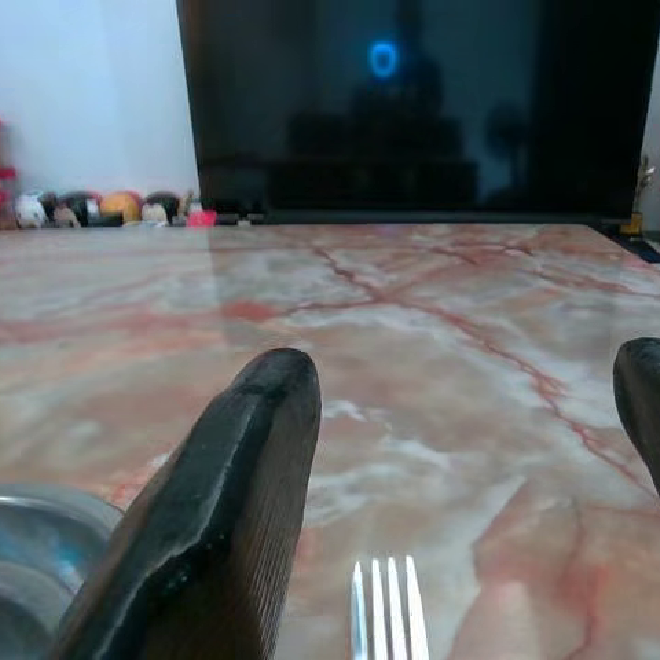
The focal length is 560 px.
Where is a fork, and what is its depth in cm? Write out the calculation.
Position in the image: (395, 623)
Edge pixels: (351, 607), (422, 607)
Apparent span = 422 - 351 = 71 px
Physical span: about 2.5 cm
Distance from the camera = focal length * physical span / apparent span = 560 * 2.5 / 71 = 19.7 cm
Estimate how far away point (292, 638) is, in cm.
18.6
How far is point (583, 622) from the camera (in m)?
0.192
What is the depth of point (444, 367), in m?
0.379
